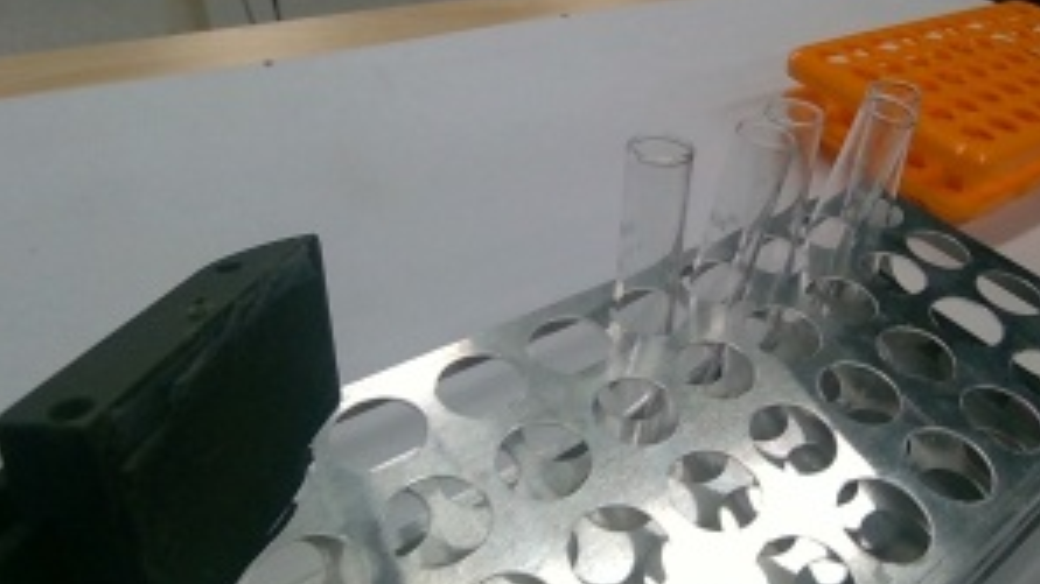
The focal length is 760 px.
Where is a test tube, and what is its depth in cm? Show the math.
Location: (660, 155)
Endpoints: (645, 334), (660, 139)
Size in the image = sqrt((660 - 645)^2 + (334 - 139)^2) = 196 px
Physical size ≈ 4.6 cm
Distance from the camera = focal length * physical size / size in the image = 760 * 4.6 / 196 = 17.8 cm
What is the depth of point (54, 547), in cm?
5.5
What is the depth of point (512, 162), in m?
0.371
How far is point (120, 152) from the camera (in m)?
0.336
